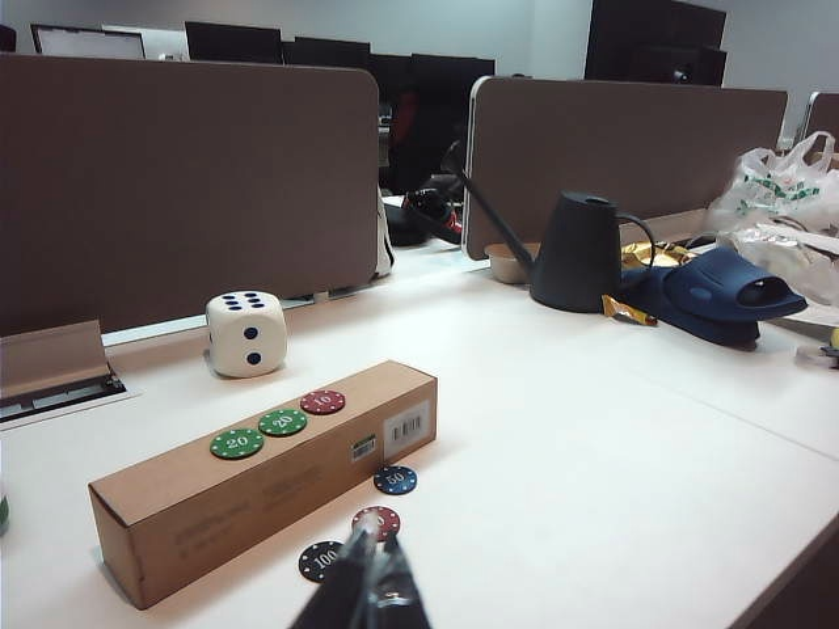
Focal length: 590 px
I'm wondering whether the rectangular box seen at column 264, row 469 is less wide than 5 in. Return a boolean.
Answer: True
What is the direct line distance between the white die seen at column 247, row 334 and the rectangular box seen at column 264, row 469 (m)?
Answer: ~0.274 m.
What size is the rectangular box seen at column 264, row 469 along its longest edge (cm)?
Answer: ~29.4 cm.
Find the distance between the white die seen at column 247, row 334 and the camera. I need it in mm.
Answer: ~682 mm.
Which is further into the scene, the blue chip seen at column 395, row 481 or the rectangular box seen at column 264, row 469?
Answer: The blue chip.
